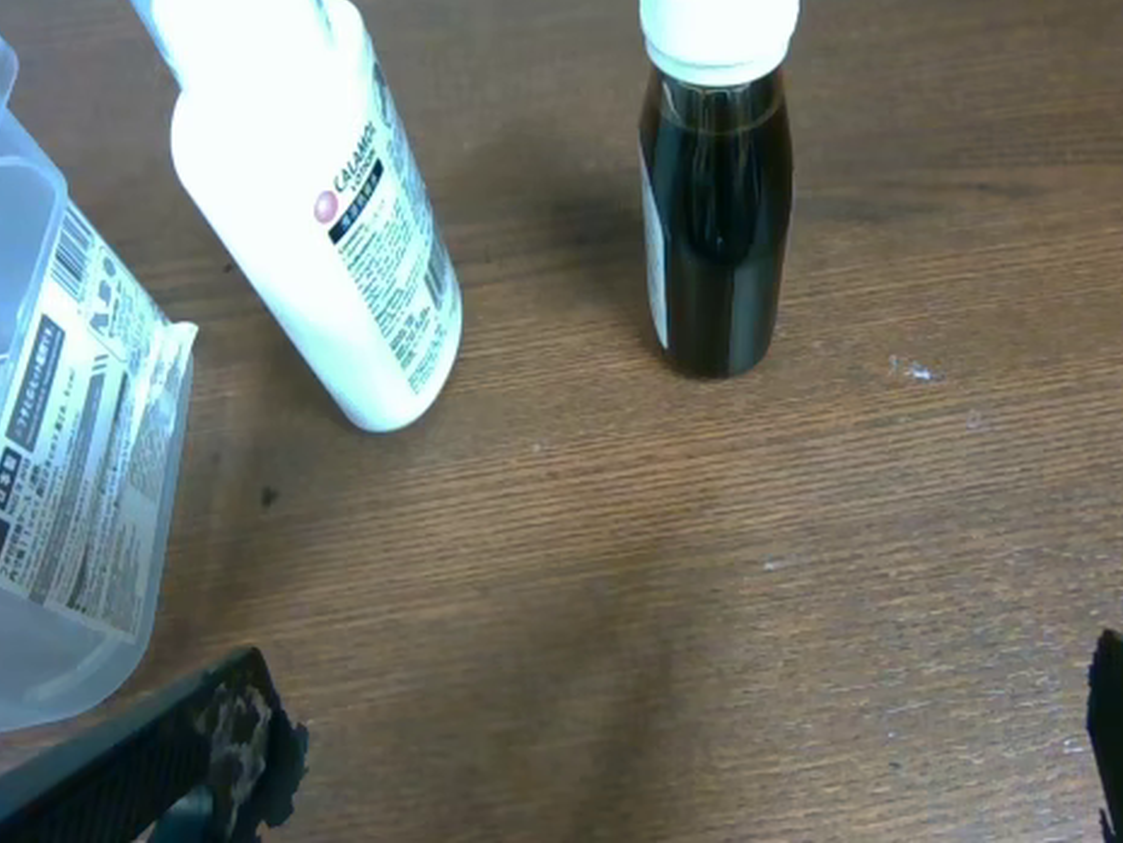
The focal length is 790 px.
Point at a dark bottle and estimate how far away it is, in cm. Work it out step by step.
Position in the image: (716, 204)
Endpoints: (643, 176), (790, 176)
Apparent span = 790 − 643 = 147 px
Physical span ≈ 3.3 cm
Distance from the camera = focal length × physical span / apparent span = 790 × 3.3 / 147 = 17.7 cm
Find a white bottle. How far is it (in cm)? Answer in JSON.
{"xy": [332, 216], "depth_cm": 15.7}
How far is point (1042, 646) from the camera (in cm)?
18.3
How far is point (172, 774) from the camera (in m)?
0.071
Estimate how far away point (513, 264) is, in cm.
25.3
